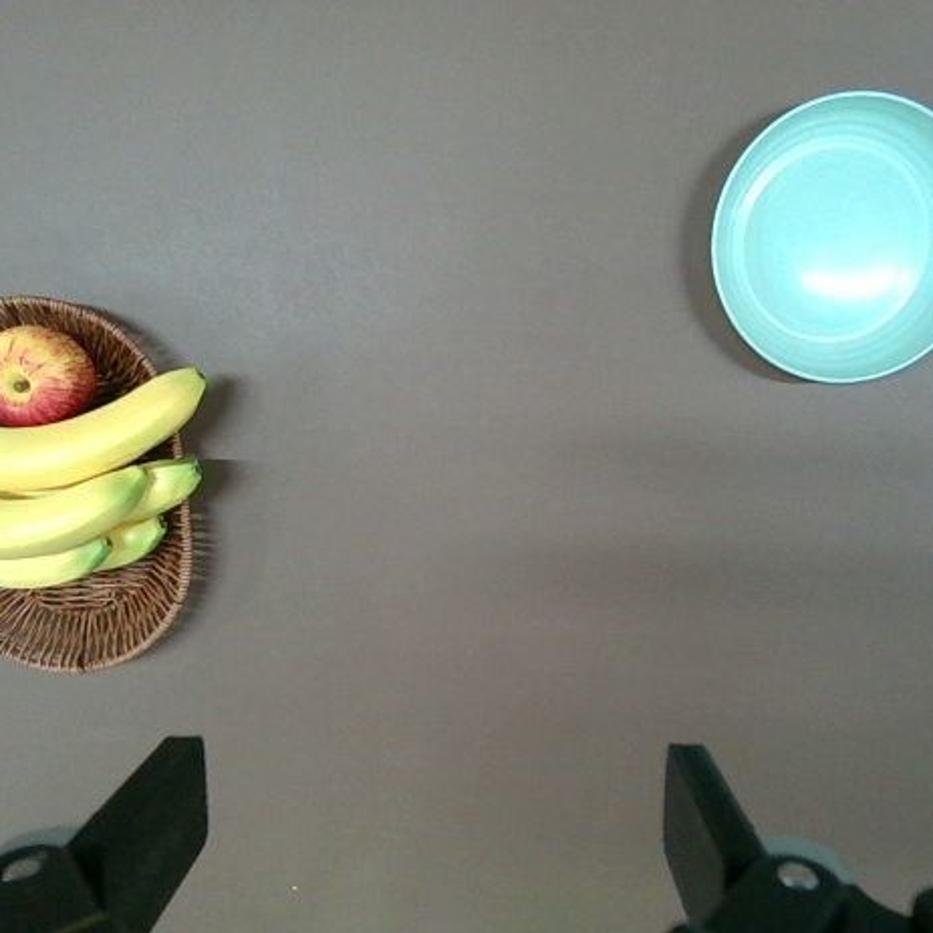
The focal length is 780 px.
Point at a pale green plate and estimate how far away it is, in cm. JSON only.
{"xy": [849, 236], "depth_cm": 56.6}
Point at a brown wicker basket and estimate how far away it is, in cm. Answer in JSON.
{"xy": [75, 617], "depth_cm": 60.3}
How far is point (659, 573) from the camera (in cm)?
61.5
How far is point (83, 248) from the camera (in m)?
0.565
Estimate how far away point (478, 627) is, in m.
0.621
